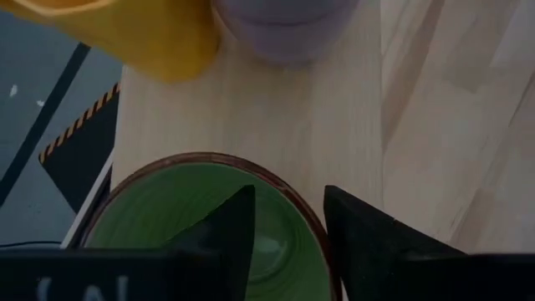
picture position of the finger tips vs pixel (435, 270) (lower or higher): higher
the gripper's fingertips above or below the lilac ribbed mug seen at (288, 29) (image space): below
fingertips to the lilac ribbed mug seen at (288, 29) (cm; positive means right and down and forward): [-0.1, -6.6, +4.1]
